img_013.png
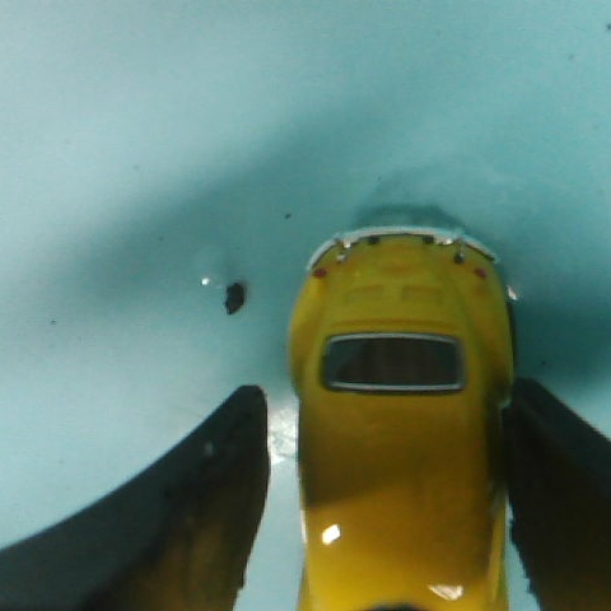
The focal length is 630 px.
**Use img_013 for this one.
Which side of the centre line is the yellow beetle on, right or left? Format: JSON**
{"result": "right"}

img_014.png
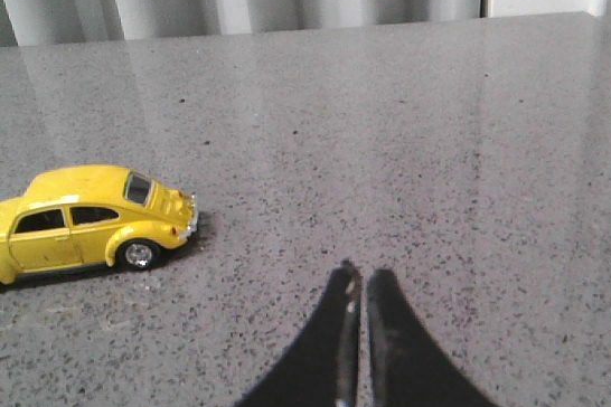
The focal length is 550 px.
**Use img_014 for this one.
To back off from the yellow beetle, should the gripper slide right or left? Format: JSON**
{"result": "right"}

